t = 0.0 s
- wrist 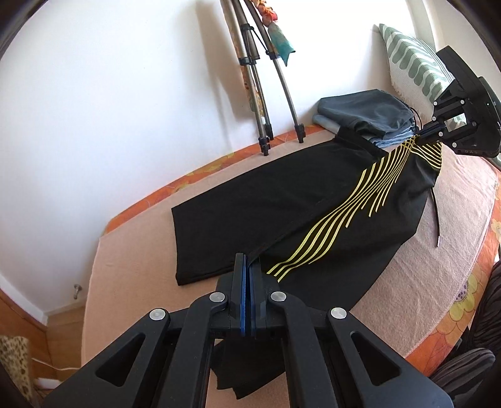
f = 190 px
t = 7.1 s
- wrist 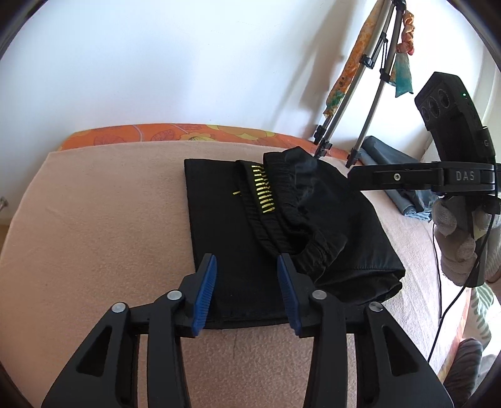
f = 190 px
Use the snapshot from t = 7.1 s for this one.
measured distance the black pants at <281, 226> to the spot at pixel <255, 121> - 11.5 in
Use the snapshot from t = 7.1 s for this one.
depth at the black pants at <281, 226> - 7.9 in
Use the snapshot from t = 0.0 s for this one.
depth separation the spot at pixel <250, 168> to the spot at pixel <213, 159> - 4.1 in
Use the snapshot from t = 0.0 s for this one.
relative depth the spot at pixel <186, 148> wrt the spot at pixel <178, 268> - 9.1 in
